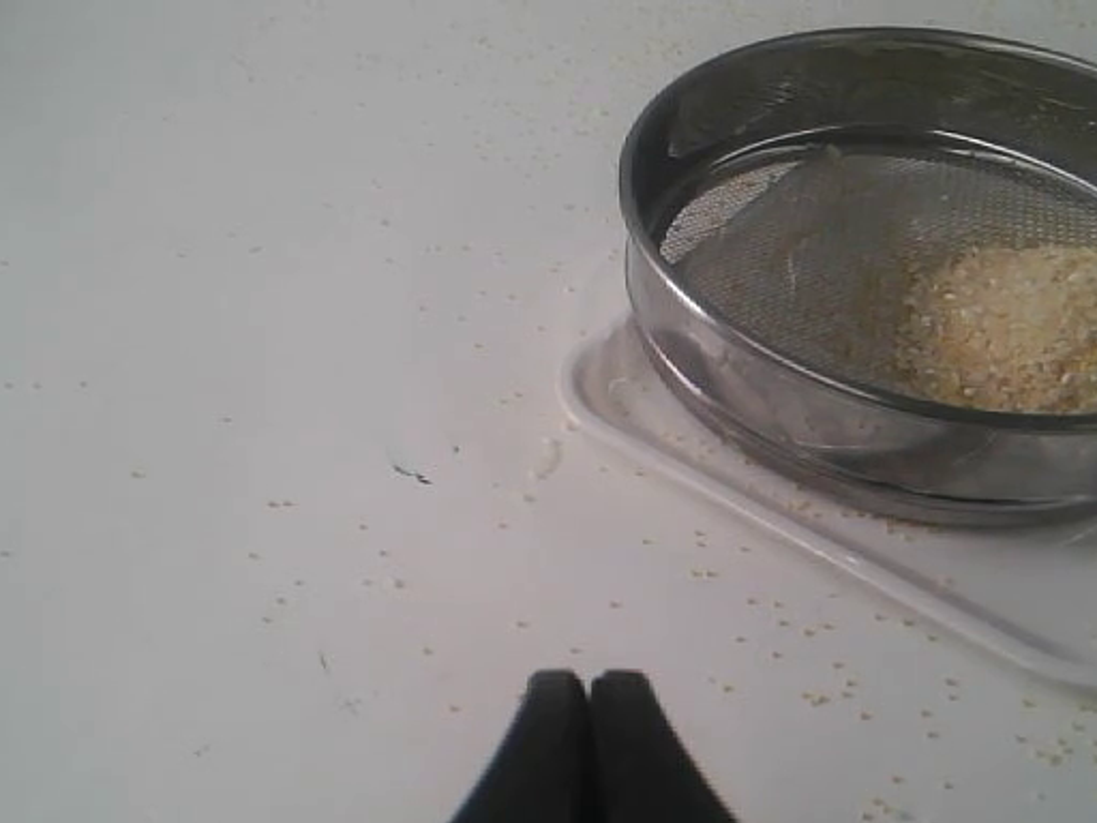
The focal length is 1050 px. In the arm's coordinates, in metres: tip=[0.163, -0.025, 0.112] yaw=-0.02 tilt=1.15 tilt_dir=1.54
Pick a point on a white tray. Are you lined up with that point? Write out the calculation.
White tray: pixel (1089, 622)
Going straight down, the gripper lands: below the picture
Offset right in the picture ≈ 0.135 m
Offset up in the picture ≈ 0.106 m
Picture right, in the arm's axes = (cos(yaw), sin(yaw)) = (cos(-0.02), sin(-0.02)) = (1.000, -0.020)
Picture up, in the arm's axes = (-sin(yaw), cos(yaw)) = (0.020, 1.000)
Move = offset right × picture right + offset up × picture up = 0.135 × (1.000, -0.020) + 0.106 × (0.020, 1.000) = (0.137, 0.103) m
Target = tip + move = (0.163, -0.025) + (0.137, 0.103) = (0.300, 0.078) m
Distance to move = √(0.137² + 0.103²) = 0.171 m
Lined up (within 0.02 m)? 0.171 ≥ 0.02, so no
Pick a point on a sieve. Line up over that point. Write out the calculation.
Sieve: pixel (939, 258)
Going straight down, the gripper lands: below the picture
Offset right in the picture ≈ 0.131 m
Offset up in the picture ≈ 0.256 m
Picture right, in the arm's axes = (cos(yaw), sin(yaw)) = (cos(-0.02), sin(-0.02)) = (1.000, -0.020)
Picture up, in the arm's axes = (-sin(yaw), cos(yaw)) = (0.020, 1.000)
Move = offset right × picture right + offset up × picture up = 0.131 × (1.000, -0.020) + 0.256 × (0.020, 1.000) = (0.136, 0.253) m
Target = tip + move = (0.163, -0.025) + (0.136, 0.253) = (0.299, 0.228) m
Distance to move = √(0.136² + 0.253²) = 0.287 m
Lined up to begin with (within 0.02 m)? 0.287 ≥ 0.02, so no
